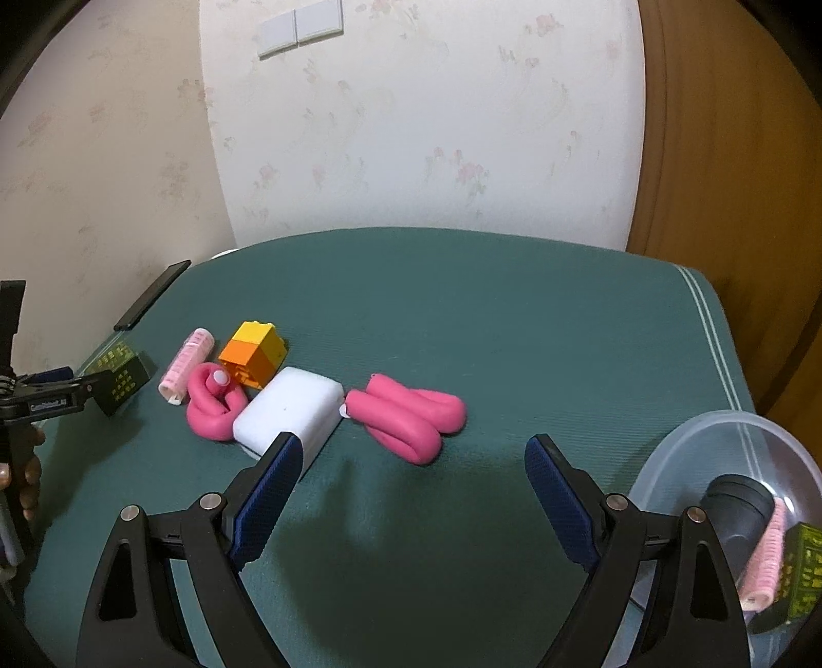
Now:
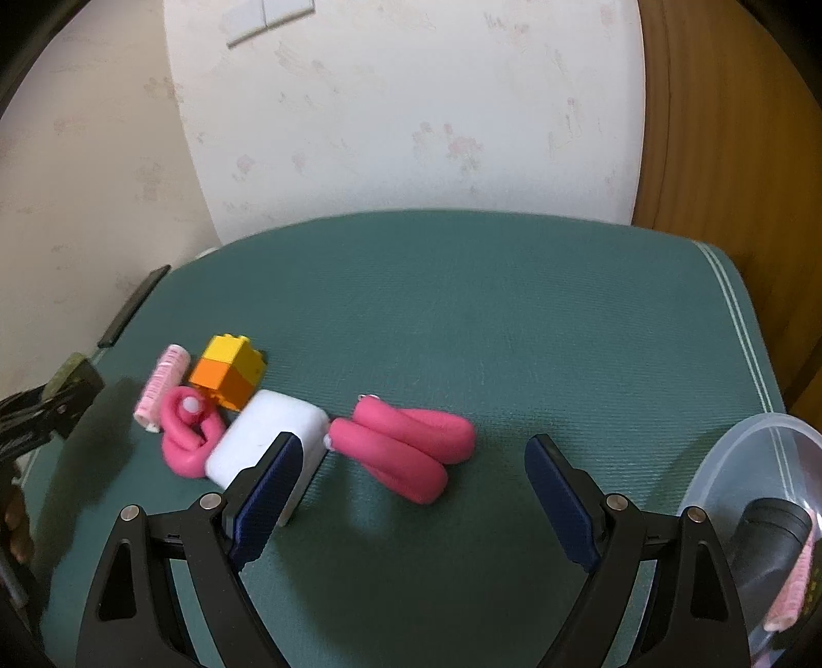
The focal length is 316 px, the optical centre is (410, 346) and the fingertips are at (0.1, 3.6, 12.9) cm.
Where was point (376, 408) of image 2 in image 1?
[386, 384]
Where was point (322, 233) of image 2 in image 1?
[341, 242]
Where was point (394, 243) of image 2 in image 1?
[404, 255]
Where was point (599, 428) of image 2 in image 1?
[576, 416]
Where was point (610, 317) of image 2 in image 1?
[592, 326]
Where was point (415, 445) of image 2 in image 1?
[417, 413]
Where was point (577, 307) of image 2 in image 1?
[564, 317]
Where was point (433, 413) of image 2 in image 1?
[432, 392]
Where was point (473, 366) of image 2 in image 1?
[468, 359]
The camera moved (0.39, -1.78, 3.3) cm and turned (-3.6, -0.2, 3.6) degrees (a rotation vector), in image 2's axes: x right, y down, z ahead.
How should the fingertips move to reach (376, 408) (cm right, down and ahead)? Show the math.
Match in image 1: (386, 384)
Lens distortion: small
Corrected for the turn = (386, 384) rotated by (3.6, 0.2, -3.6) degrees = (389, 365)
Disparity in y = 365 - 408 = -43 px
Pixels from centre = 365 - 346 = 19 px
Depth = (focal length * move down - pixels from centre * move ahead) / disparity = (316 * (-1.78) - 19 * 3.3) / (-43) = (-562.48 - 62.7) / (-43) = -625.18 / (-43) = 14.5 cm
Right of the camera = (x - centre x) * depth / focal length = (376 - 410) * 14.5 / 316 = -1.6 cm
Down from the camera = (y - centre y) * depth / focal length = (408 - 346) * 14.5 / 316 = 2.8 cm
Offset = (right, down, depth) - fingertips = (-1.6, 2.8, 14.5) - (0.1, 3.6, 12.9) = (-1.7, -0.8, 1.6) cm
Between the fingers? no
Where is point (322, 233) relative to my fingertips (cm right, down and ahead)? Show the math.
Match in image 1: (341, 242)
Lens distortion: too large to triangulate
Depth by eye ≈ 27.6 cm
Right of the camera ≈ -8.3 cm
Down from the camera ≈ -10.6 cm
Offset = (right, down, depth) - fingertips = (-8.3, -10.6, 27.6) - (0.1, 3.6, 12.9) = (-8.4, -14.2, 14.7) cm
Between the fingers? no
